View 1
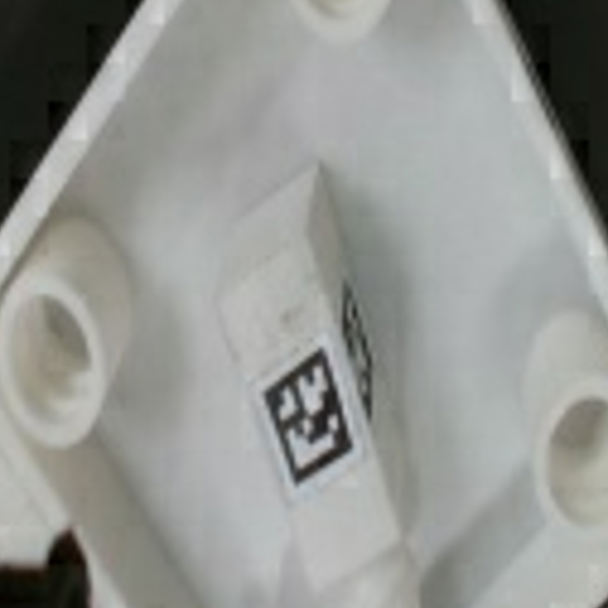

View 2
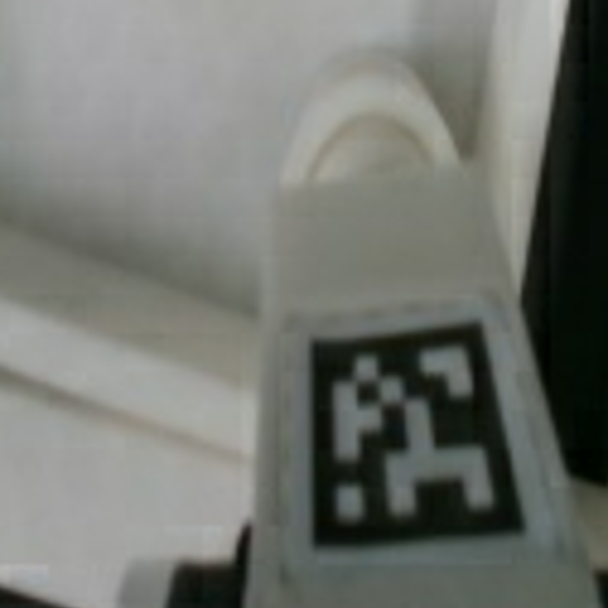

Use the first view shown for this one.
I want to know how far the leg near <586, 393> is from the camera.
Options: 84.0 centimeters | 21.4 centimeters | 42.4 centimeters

21.4 centimeters

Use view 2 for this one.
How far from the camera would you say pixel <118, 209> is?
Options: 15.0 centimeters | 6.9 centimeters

15.0 centimeters

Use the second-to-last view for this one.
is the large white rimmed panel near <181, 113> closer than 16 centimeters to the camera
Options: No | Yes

No

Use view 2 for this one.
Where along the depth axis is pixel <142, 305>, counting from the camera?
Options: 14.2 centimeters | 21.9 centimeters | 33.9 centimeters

14.2 centimeters

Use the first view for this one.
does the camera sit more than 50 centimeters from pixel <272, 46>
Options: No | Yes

No

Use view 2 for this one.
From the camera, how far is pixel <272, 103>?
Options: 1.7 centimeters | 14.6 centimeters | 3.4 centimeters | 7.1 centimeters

14.6 centimeters

